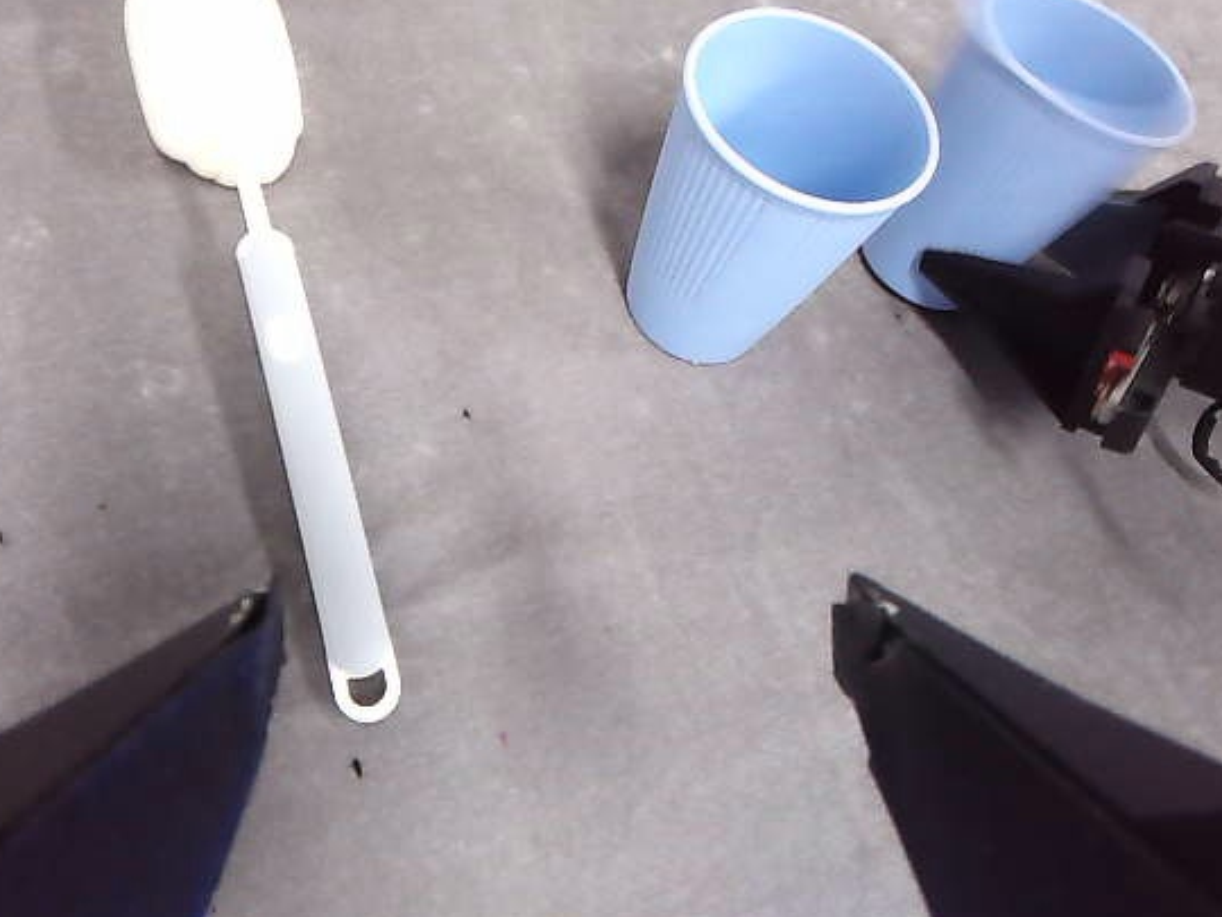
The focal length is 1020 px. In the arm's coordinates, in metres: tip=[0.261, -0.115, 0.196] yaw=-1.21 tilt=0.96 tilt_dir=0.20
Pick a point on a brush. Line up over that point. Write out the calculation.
Brush: pixel (293, 429)
Spot straight below the gripper: (414, 872)
Offset right in the picture ≈ -0.051 m
Offset up in the picture ≈ 0.123 m
Picture right, in the arm's axes = (cos(yaw), sin(yaw)) = (cos(-1.21), sin(-1.21)) = (0.353, -0.936)
Picture up, in the arm's axes = (-sin(yaw), cos(yaw)) = (0.936, 0.353)
Move = offset right · picture right + offset up · picture up = -0.051 · (0.353, -0.936) + 0.123 · (0.936, 0.353) = (0.097, 0.091) m
Target = tip + move = (0.261, -0.115) + (0.097, 0.091) = (0.358, -0.024) m
Distance to move = √(0.097² + 0.091²) = 0.133 m
Already lined up (within 0.02 m)? 0.133 ≥ 0.02, so no
